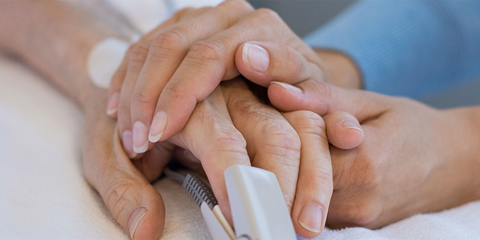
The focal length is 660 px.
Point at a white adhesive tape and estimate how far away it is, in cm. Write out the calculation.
Location: (105, 60)
Edges: (93, 83), (117, 38)
Size in the image = √((117 - 93)² + (83 - 38)²) = 51 px
True size ≈ 2.9 cm
Distance = focal length × true size / size in the image = 660 × 2.9 / 51 = 37.5 cm
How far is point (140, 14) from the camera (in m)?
0.446
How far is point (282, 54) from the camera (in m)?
0.301
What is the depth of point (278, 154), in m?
0.261
